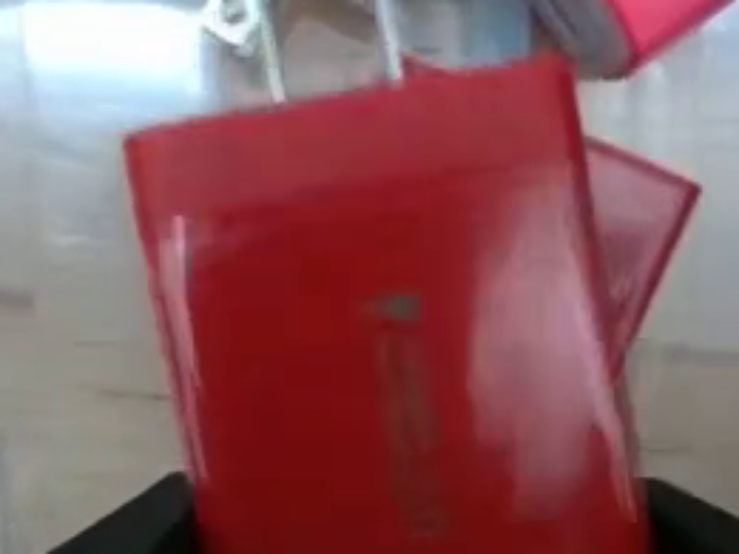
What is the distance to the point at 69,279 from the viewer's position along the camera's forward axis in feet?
0.469

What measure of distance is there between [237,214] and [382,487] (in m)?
0.028

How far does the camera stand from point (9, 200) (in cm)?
14.1

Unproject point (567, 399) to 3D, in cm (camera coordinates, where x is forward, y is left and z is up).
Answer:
(8.6, -1.8, -1.1)

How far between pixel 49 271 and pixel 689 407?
10.6cm

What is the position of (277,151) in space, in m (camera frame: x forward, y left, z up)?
(0.084, 0.008, 0.011)

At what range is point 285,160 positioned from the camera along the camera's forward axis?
0.084m

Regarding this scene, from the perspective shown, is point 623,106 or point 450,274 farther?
point 623,106

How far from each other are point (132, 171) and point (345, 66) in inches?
2.51

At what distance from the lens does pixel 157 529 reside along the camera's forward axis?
0.085m

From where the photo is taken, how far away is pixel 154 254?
0.085 m

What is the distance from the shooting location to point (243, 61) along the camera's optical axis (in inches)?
5.56

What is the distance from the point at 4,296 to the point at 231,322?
2.90 inches

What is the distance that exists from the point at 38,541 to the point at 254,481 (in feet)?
0.264

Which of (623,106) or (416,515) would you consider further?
(623,106)

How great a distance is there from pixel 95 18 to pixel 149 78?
0.038 feet

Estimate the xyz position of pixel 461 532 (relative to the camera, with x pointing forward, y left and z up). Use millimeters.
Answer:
(85, -9, -24)

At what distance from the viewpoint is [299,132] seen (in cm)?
8.5

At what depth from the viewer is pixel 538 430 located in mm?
85

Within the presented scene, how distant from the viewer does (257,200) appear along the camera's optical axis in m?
0.084

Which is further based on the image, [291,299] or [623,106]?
[623,106]
